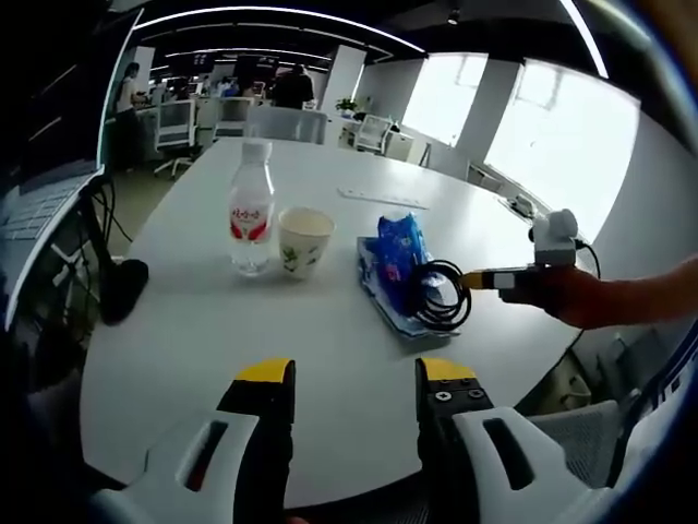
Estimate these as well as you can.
Compute the depth of the cup at (307, 250) in camera coordinates.
A. 27.6 cm
B. 256.8 cm
C. 58.1 cm
D. 122.1 cm
A
The cup at (307, 250) less wide than 3 cm?
A. Yes
B. No
B
wondering how long the cup at (307, 250) is
A. 9.5 cm
B. 2.9 cm
C. 5.2 cm
D. 1.6 cm
A
